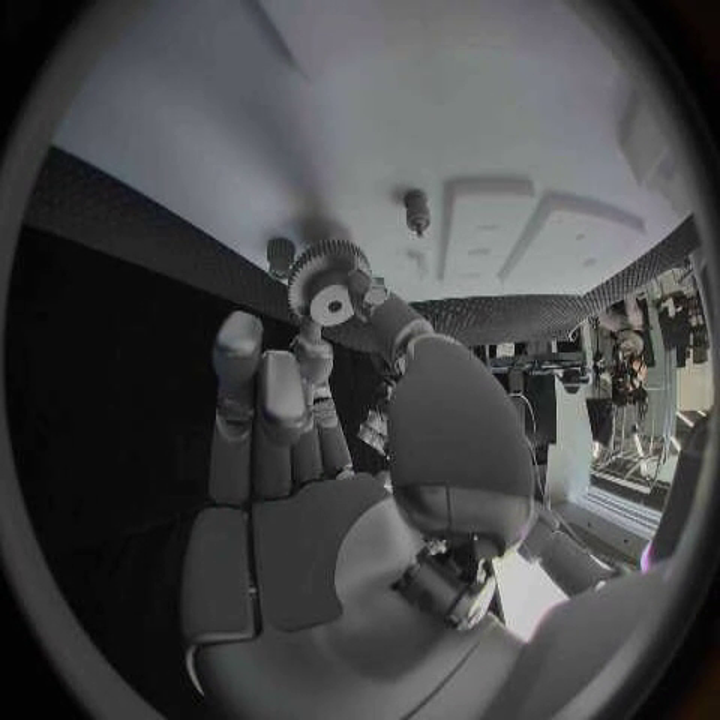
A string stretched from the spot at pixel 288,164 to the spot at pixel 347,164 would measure 29 mm.
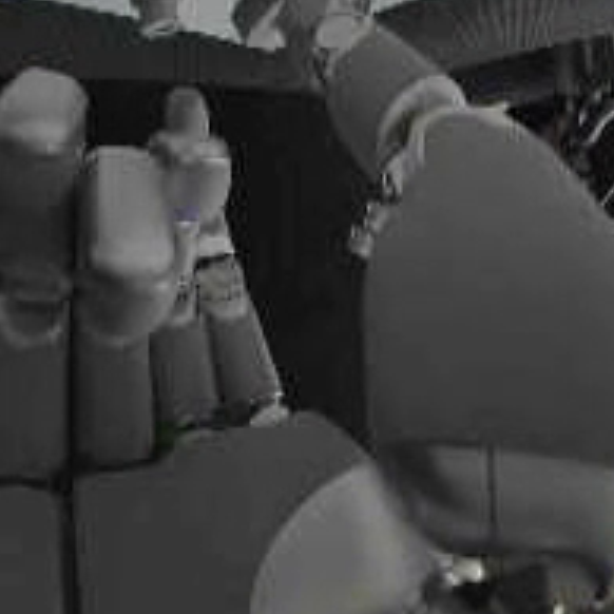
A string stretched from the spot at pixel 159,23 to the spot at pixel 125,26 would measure 70 mm.
